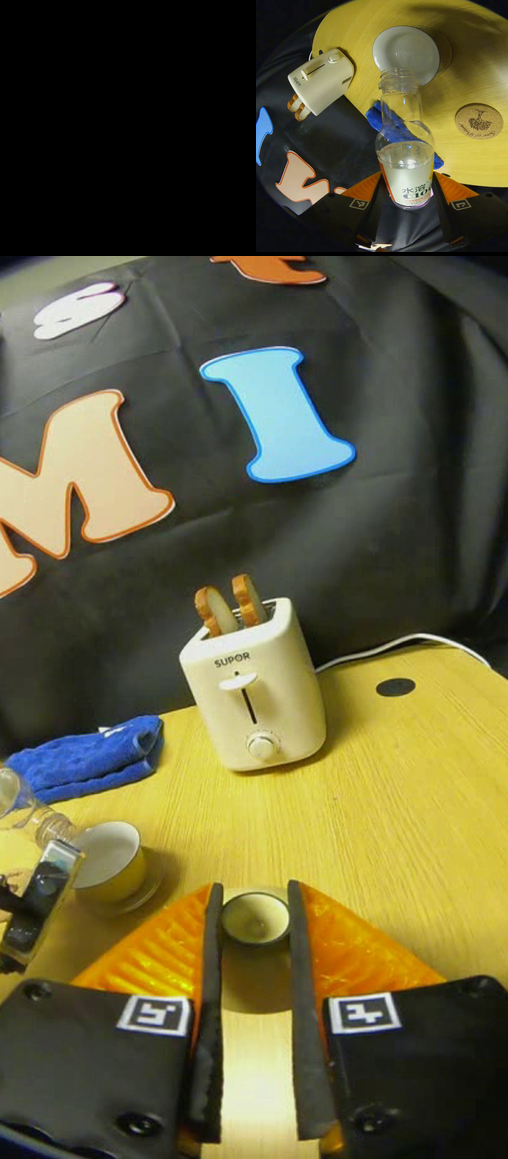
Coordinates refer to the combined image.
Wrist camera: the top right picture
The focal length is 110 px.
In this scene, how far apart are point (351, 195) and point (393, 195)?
5.2 cm

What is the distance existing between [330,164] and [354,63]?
15.44 inches

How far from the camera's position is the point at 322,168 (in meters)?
0.36

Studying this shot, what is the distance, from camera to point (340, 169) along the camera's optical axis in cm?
39.3

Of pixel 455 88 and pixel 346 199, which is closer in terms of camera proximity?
pixel 346 199

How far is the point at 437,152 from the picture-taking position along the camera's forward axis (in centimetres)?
32.5

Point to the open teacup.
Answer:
(406, 52)

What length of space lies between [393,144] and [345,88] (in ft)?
1.08

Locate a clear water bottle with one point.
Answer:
[406,140]

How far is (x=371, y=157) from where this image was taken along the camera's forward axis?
459 mm

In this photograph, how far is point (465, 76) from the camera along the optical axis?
108 mm

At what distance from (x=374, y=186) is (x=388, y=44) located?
0.20 meters

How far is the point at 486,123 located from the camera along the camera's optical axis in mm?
129

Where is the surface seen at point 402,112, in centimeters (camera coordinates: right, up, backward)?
(1.7, 1.3, -9.0)

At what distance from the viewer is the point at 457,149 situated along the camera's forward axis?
0.812ft

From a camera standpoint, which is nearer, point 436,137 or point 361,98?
point 436,137

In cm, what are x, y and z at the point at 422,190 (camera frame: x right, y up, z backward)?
(3.8, -7.8, -9.4)

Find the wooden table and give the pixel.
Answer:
(501, 70)

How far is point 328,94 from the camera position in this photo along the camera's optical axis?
0.28 meters

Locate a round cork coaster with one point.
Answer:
(479, 121)
